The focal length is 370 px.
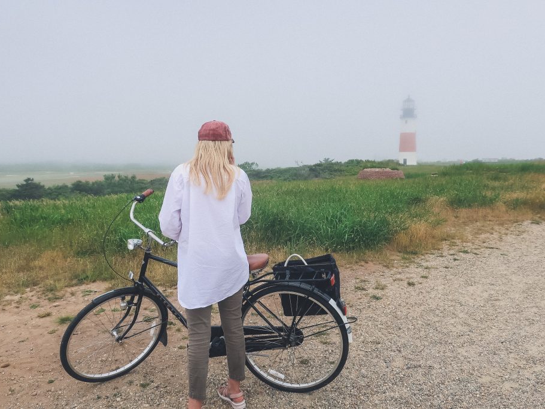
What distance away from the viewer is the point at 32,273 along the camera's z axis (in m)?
6.47

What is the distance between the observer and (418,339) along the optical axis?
415cm

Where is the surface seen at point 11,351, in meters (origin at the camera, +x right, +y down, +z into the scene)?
(-2.85, 1.60, 4.07)

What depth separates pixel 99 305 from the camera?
3.12 metres

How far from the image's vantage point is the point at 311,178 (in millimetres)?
28721

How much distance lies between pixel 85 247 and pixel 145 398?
17.1 feet

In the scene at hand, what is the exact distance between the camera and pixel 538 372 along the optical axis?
3433 millimetres

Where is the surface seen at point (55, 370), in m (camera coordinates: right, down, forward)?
(-2.13, 1.64, 3.67)

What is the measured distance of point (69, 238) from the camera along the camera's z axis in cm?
815

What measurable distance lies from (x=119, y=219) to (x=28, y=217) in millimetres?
2887

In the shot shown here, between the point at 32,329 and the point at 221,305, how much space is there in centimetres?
332

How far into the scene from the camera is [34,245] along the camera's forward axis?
7886 mm

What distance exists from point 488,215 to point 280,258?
7.73 metres

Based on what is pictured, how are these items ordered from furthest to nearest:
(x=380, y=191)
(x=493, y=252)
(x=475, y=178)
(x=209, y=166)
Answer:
(x=475, y=178) → (x=380, y=191) → (x=493, y=252) → (x=209, y=166)

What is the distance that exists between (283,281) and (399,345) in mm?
1933

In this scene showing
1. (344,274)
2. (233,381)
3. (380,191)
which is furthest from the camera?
(380,191)

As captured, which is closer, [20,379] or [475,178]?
[20,379]

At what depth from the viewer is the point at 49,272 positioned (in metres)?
6.51

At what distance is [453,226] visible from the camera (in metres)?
10.1

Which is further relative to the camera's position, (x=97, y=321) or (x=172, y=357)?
(x=172, y=357)

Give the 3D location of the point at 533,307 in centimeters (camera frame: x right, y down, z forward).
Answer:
(355, 140, 497)

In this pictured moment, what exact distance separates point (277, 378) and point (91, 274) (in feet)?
14.4

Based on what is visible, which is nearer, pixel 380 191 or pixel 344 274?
pixel 344 274
